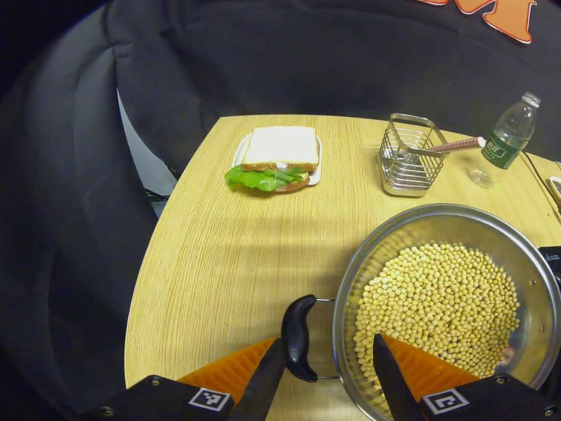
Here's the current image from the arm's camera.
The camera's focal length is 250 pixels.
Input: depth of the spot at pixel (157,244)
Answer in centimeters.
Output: Approximately 27.9 cm.
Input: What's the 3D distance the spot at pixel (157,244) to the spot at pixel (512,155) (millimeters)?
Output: My estimate is 523 mm.
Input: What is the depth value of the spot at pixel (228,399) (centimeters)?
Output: Roughly 5.9 cm.
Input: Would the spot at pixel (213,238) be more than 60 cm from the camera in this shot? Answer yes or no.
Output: no
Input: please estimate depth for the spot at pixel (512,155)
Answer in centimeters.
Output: Somewhere near 22.8 cm.
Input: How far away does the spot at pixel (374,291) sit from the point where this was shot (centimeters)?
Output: 21.1 cm.
